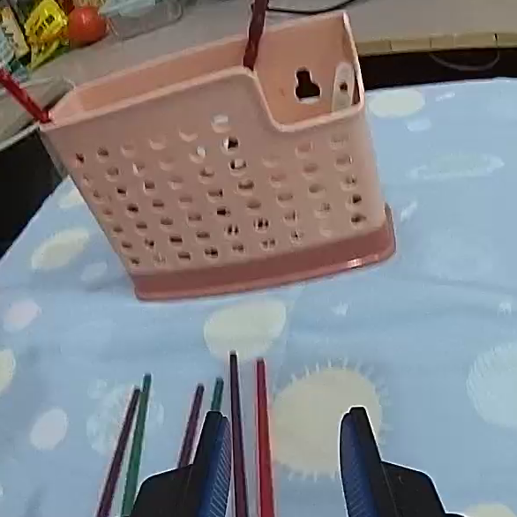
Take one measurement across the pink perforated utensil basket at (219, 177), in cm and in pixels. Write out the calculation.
Actual size ≈ 15.9 cm
Edge pixels: (191, 49), (241, 290)
Size in pixels = √((241 − 191)² + (290 − 49)²) = 246 px
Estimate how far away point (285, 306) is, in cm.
33.3
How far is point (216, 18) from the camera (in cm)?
76.1
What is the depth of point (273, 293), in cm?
34.4
